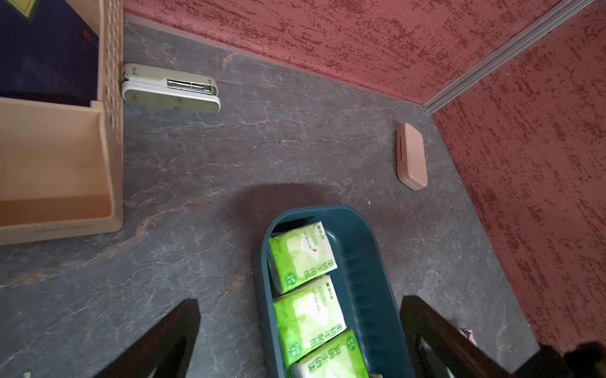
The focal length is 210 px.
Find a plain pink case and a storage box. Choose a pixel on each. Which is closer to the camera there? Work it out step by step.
Plain pink case: at (411, 164), depth ≈ 48.4 cm
Storage box: at (60, 142), depth ≈ 16.3 cm
Comparison: 16.3 < 48.4
Answer: storage box
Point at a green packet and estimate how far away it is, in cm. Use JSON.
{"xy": [310, 319], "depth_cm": 20.9}
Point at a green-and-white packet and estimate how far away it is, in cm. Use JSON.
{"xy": [335, 361], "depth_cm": 20.6}
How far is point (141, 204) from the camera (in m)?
0.224
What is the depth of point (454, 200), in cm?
59.4
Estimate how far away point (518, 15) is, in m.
0.514
